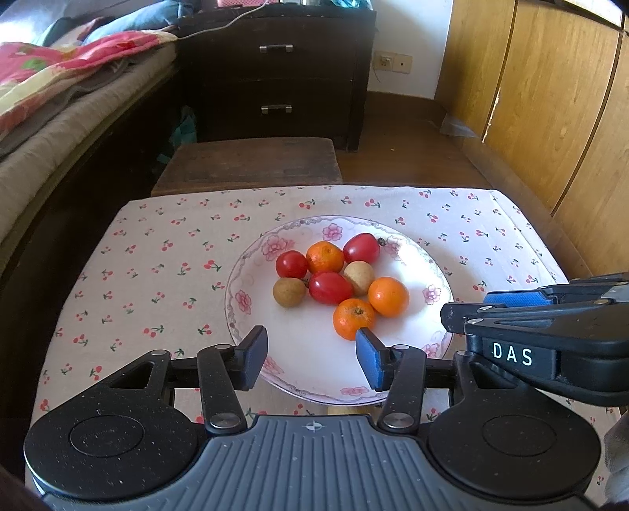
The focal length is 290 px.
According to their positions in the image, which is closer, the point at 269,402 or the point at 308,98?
the point at 269,402

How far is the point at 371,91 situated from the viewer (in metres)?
1.11

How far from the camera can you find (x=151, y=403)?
0.201ft

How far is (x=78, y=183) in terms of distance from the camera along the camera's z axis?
300 mm

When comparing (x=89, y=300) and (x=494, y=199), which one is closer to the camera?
(x=89, y=300)

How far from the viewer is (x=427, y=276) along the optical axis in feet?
0.82

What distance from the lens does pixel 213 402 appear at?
0.07m

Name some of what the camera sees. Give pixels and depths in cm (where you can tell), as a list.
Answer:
- white floral plate (291, 353): 21.6 cm
- dark wooden stool (251, 163): 41.5 cm
- bed (59, 118)
- dark drawer chest (275, 74): 71.5 cm
- cherry-print cloth (157, 275): 26.9 cm

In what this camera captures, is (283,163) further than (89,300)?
Yes

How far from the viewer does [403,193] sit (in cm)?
36.7

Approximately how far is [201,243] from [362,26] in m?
0.77

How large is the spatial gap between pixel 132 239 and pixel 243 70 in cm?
65.6

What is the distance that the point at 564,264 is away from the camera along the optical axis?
575 mm

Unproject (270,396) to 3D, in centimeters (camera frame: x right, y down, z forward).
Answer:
(-3.2, 9.6, 20.0)

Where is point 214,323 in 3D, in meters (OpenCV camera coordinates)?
(-0.085, 0.049, 0.238)

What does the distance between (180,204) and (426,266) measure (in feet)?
0.99

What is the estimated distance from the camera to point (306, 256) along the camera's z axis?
26.2 centimetres

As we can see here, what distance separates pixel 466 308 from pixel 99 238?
465 mm
